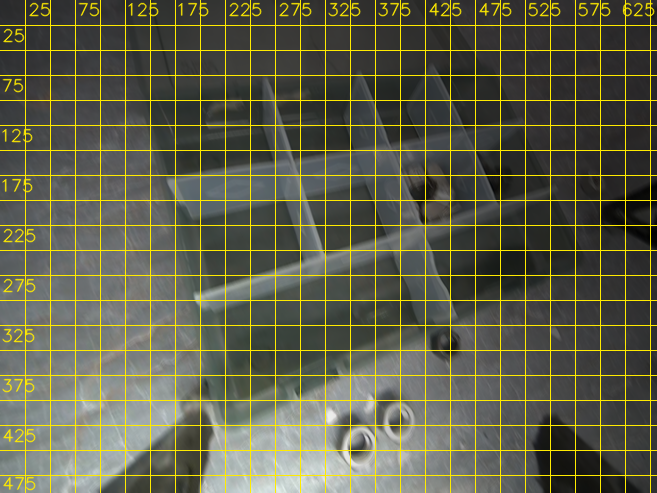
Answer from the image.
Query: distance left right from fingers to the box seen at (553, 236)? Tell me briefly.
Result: That's 169 millimeters to the right.
